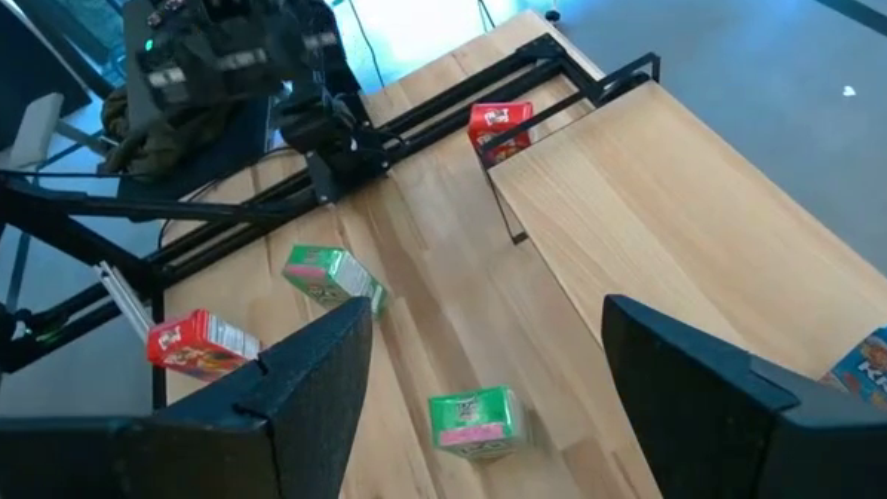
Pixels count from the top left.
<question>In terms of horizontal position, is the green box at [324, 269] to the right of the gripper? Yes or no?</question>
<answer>no</answer>
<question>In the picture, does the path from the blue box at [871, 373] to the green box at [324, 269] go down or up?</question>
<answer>up</answer>
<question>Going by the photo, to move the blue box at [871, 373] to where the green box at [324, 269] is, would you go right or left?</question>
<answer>left</answer>
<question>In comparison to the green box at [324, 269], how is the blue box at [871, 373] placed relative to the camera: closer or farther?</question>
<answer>closer</answer>
